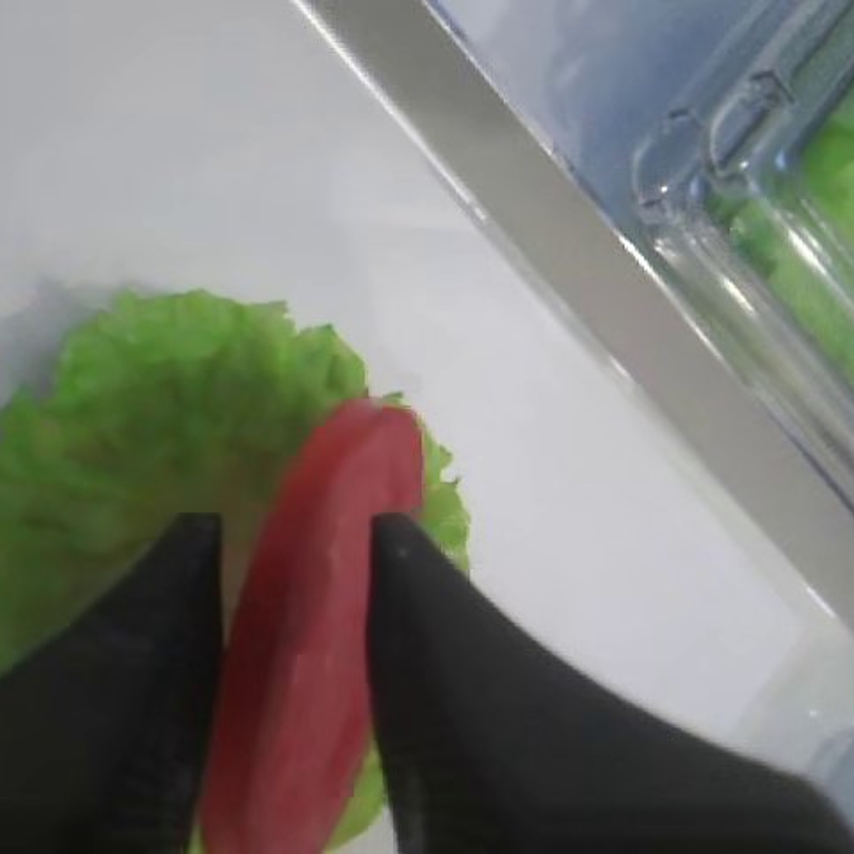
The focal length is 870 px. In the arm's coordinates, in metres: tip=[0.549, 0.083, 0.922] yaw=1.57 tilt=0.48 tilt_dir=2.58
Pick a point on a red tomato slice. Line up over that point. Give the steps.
Red tomato slice: at (290, 719)
Spot straight below the gripper: (298, 577)
Gap right in the picture ≈ -0.001 m
Gap up in the picture ≈ -0.019 m
Picture right, in the arm's axes = (cos(yaw), sin(yaw)) = (cos(1.57), sin(1.57)) = (0.001, 1.000)
Picture up, in the arm's axes = (-sin(yaw), cos(yaw)) = (-1.000, 0.001)
Move = gap right × picture right + gap up × picture up = -0.001 × (0.001, 1.000) + (-0.019) × (-1.000, 0.001) = (0.019, -0.001) m
New position = tip + move = (0.549, 0.083) + (0.019, -0.001) = (0.568, 0.082) m
Length of the move = √(0.019² + (-0.001)²) = 0.019 m
Already lined up (within 0.02 m)? 0.019 < 0.02, so yes
